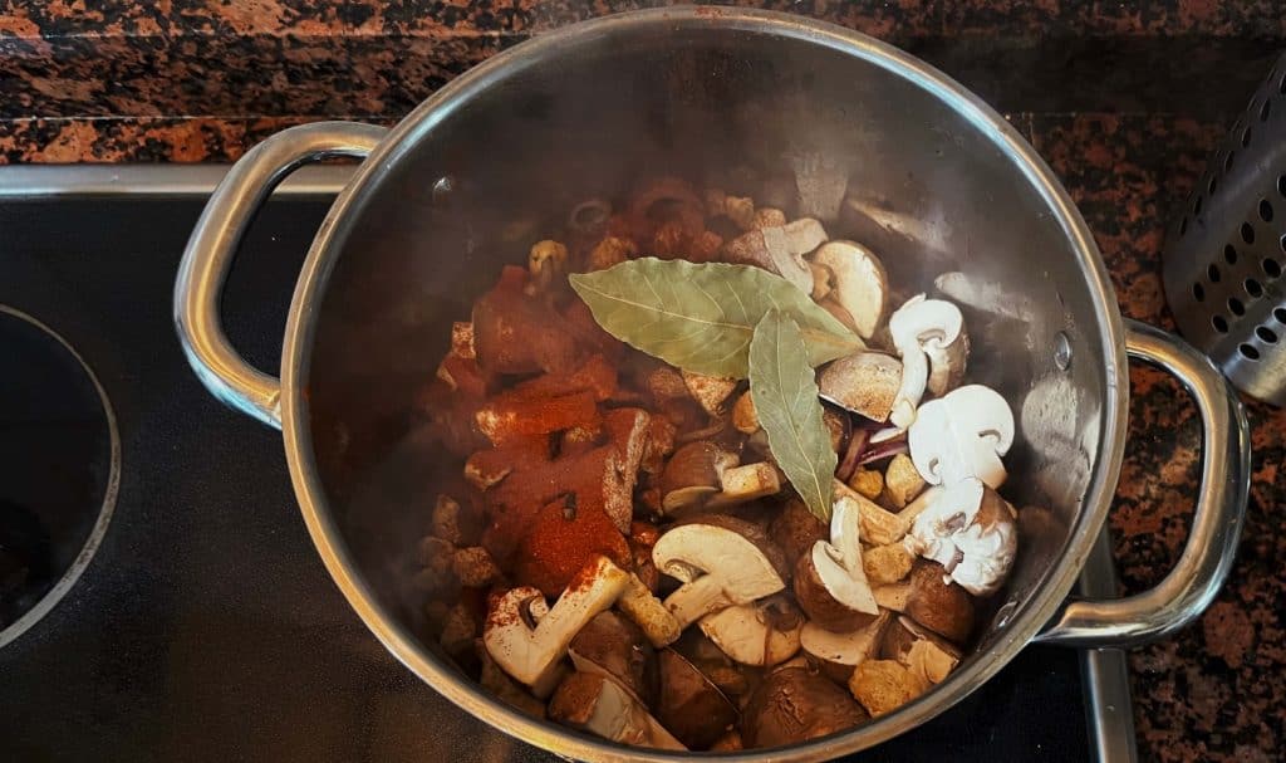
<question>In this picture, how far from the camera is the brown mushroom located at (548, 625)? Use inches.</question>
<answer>Maybe 18.2 inches.</answer>
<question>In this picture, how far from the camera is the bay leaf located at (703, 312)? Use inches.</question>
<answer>Maybe 19.5 inches.</answer>
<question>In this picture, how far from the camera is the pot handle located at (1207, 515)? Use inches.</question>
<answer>Maybe 16.0 inches.</answer>
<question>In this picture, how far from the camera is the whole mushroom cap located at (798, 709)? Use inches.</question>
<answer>Maybe 17.5 inches.</answer>
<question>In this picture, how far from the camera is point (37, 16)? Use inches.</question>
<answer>Maybe 21.5 inches.</answer>
